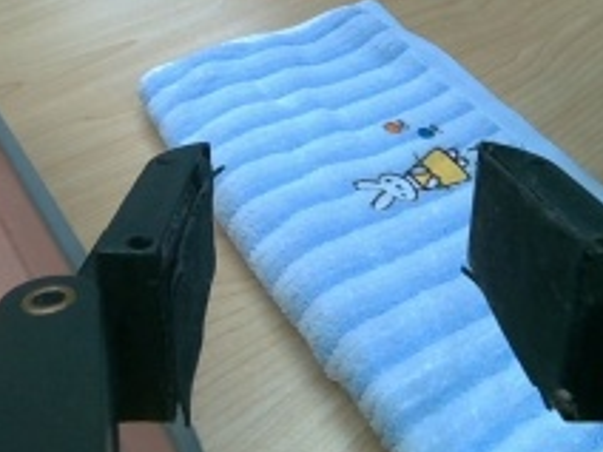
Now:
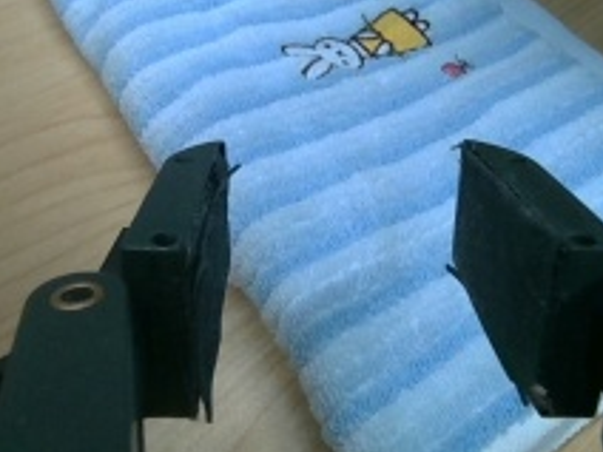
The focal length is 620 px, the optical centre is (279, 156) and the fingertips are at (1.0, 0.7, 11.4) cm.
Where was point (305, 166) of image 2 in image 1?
[382, 285]
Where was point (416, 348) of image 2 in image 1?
[477, 431]
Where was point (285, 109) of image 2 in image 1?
[362, 236]
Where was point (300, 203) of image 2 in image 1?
[382, 315]
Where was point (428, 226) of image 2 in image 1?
[479, 333]
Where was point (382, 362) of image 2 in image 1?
[453, 442]
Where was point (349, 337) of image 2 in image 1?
[428, 422]
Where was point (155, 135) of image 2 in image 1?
[262, 257]
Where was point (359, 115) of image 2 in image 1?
[418, 240]
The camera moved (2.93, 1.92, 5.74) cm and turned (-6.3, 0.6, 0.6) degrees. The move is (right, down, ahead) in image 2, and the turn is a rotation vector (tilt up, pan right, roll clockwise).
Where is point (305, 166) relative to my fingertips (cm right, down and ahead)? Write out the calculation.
Same point in image 1: (382, 285)
Lens distortion: small
Without the rotation = (382, 285) rotated by (6.3, -0.6, -0.6) degrees = (375, 214)
Disparity in x = 375 - 305 = 70 px
Pixels from centre = 375 - 279 = 96 px
Depth = (focal length * move right - pixels from centre * move ahead) / disparity = (620 * 2.93 - 96 * 5.74) / 70 = (1816.6 - 551.04) / 70 = 1265.56 / 70 = 18.1 cm
Right of the camera = (x - centre x) * depth / focal length = (305 - 279) * 18.1 / 620 = 0.8 cm
Down from the camera = (y - centre y) * depth / focal length = (166 - 156) * 18.1 / 620 = 0.3 cm
From the fingertips = (right, down, depth) - fingertips = (0.8, 0.3, 18.1) - (1.0, 0.7, 11.4) = (-0.2, -0.4, 6.7) cm
Would the fingertips close on that exact spot? no
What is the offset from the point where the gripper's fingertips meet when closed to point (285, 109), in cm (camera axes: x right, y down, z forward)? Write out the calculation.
Same point in image 1: (362, 236)
Lens distortion: small
Without the rotation = (362, 236) rotated by (6.3, -0.6, -0.6) degrees = (355, 166)
Disparity in x = 355 - 285 = 70 px
Pixels from centre = 355 - 279 = 76 px
Depth = (focal length * move right - pixels from centre * move ahead) / disparity = (620 * 2.93 - 76 * 5.74) / 70 = (1816.6 - 436.24) / 70 = 1380.36 / 70 = 19.7 cm
Right of the camera = (x - centre x) * depth / focal length = (285 - 279) * 19.7 / 620 = 0.2 cm
Down from the camera = (y - centre y) * depth / focal length = (109 - 156) * 19.7 / 620 = -1.5 cm
From the fingertips = (right, down, depth) - fingertips = (0.2, -1.5, 19.7) - (1.0, 0.7, 11.4) = (-0.8, -2.2, 8.3) cm
Would the fingertips close on that exact spot? no
